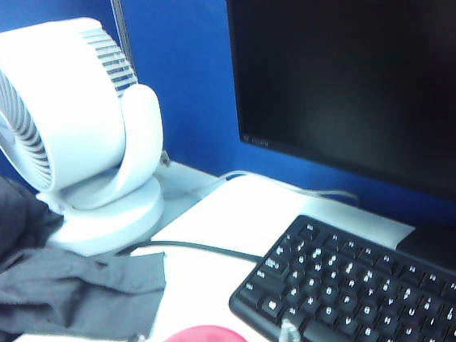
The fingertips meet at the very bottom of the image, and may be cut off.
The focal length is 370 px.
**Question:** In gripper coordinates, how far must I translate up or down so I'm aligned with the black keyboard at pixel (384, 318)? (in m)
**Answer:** 0.192 down

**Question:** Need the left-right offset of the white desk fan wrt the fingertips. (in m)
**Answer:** 0.195 to the left

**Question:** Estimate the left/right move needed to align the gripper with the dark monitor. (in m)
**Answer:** 0.109 to the right

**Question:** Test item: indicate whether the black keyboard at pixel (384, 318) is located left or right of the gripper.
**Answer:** right

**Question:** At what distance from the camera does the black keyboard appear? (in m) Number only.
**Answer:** 0.336

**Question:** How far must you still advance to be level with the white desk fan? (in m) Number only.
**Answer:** 0.332

